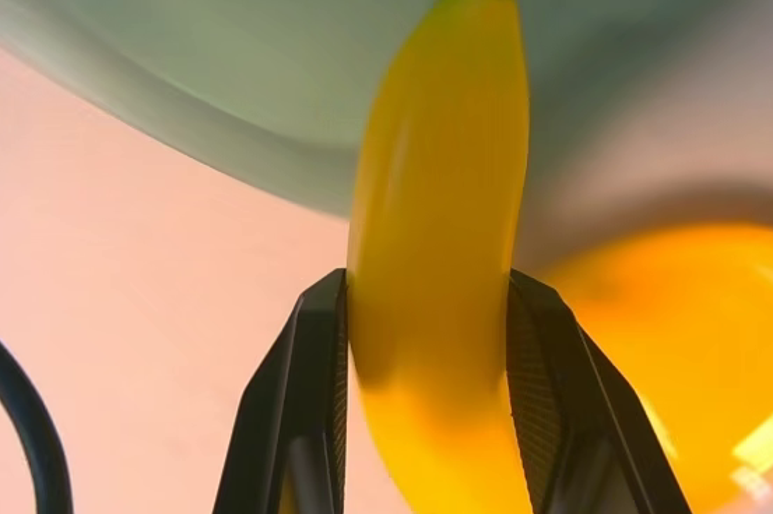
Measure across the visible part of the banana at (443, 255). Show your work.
Real size ≈ 3.4 cm
Opposite edges: (348, 256), (512, 255)
Size in pixels = √((512 - 348)² + (256 - 255)²) = 164 px
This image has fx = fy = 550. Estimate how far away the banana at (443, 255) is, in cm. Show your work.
Depth = focal length × real size / size in pixels = 550 × 3.4 / 164 = 11.4 cm
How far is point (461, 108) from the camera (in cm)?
10.1
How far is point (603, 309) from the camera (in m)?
0.19
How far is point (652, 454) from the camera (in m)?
0.08
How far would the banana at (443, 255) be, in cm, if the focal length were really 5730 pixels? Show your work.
Depth = focal length × real size / size in pixels = 5730 × 3.4 / 164 = 118.8 cm
